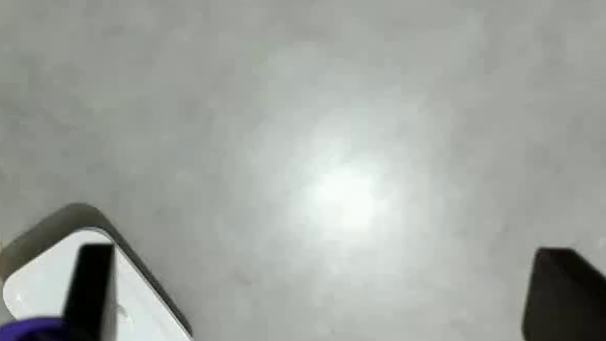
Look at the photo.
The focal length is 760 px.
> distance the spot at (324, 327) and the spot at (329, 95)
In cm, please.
20.0 centimeters
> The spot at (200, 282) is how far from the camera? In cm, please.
62.8 centimeters
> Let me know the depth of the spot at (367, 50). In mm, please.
583 millimeters
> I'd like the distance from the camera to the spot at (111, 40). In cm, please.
55.9 centimeters
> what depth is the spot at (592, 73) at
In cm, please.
61.0 centimeters
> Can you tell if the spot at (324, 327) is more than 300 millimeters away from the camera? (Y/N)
Y
